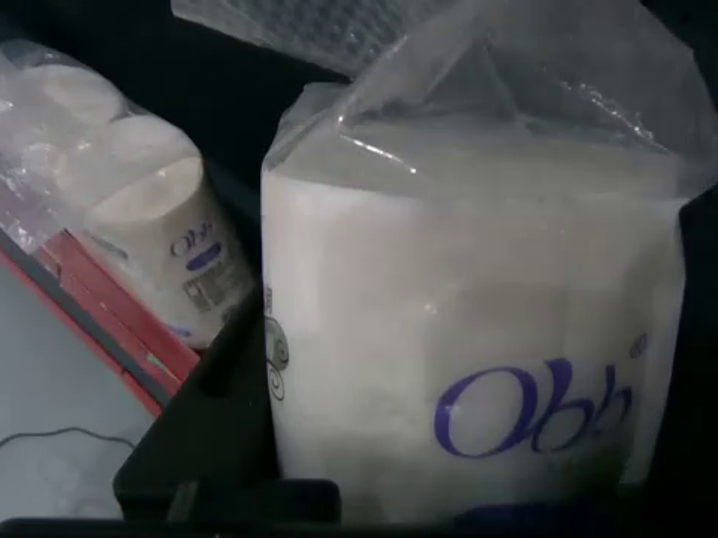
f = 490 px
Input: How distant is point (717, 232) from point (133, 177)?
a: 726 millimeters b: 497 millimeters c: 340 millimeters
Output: c
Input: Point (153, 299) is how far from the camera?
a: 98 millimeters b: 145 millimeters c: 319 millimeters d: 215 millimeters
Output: c
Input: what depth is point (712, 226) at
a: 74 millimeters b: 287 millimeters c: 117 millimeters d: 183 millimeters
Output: b
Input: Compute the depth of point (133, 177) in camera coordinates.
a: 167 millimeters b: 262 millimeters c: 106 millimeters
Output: b
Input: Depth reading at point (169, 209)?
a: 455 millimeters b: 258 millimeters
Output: b
